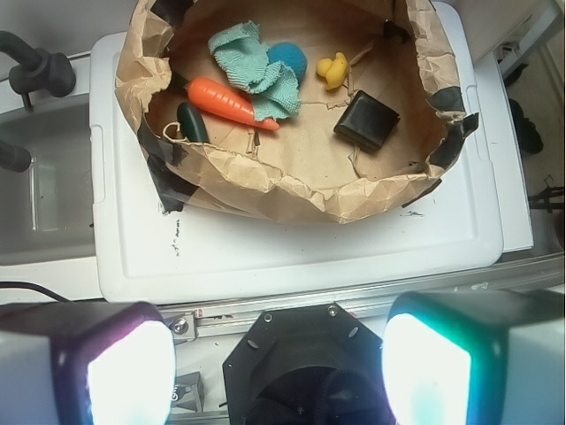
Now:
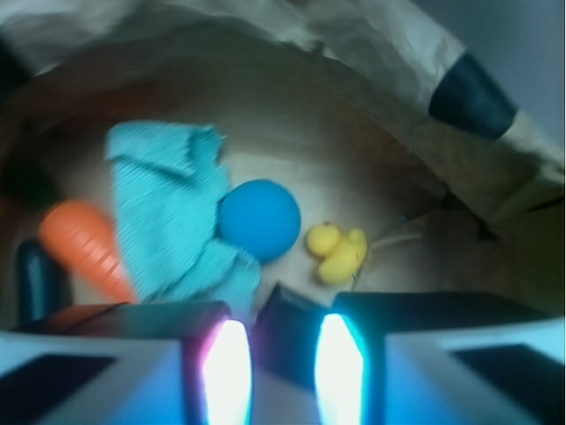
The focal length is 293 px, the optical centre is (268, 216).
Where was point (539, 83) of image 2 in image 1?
out of view
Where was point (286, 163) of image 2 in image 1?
[295, 39]
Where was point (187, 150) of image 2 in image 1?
[246, 37]
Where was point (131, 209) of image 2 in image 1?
[229, 65]
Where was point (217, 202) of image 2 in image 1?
[266, 58]
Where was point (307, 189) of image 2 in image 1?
[309, 50]
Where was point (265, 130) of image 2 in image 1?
[280, 23]
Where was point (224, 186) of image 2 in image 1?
[267, 52]
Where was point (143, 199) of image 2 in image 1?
[233, 62]
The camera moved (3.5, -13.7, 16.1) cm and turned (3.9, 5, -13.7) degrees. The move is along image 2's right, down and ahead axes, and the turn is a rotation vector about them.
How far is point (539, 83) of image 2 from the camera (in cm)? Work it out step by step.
Same point in image 1: out of view, so can't triangulate
Estimated depth ≈ 20.9 cm
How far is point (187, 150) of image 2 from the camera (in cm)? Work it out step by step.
Same point in image 1: (246, 37)
Lens distortion: too large to triangulate
Estimated depth ≈ 14.8 cm
